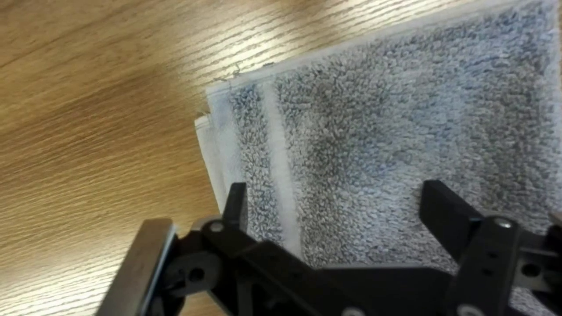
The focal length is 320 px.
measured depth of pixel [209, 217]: 8.8 inches.
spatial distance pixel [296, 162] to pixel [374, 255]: 2.9 inches.
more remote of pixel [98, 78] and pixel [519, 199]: Pixel [98, 78].
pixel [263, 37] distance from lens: 7.9 inches.
